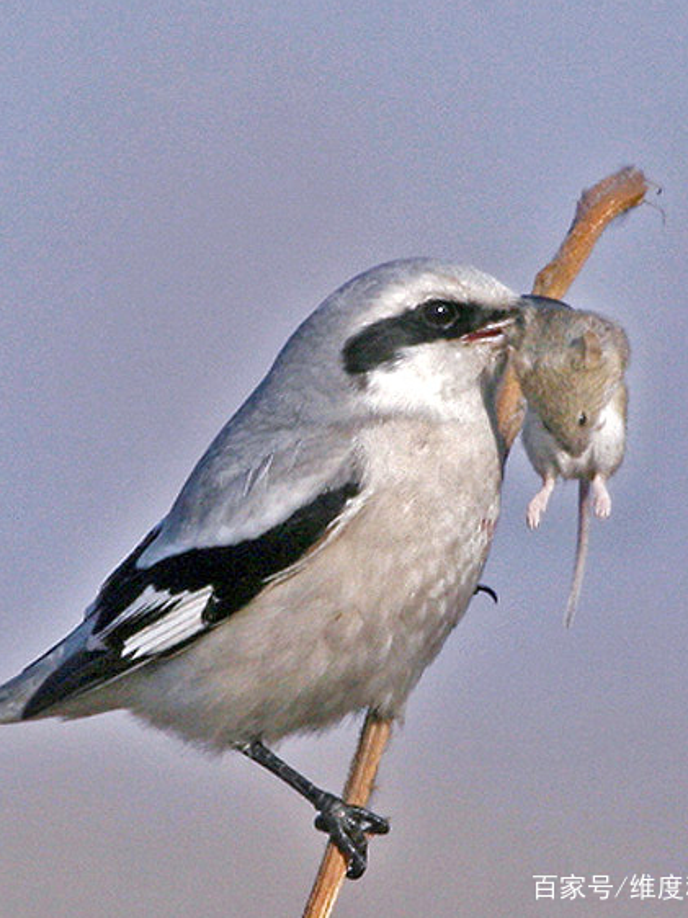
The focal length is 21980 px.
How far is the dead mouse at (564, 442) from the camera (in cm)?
528.5
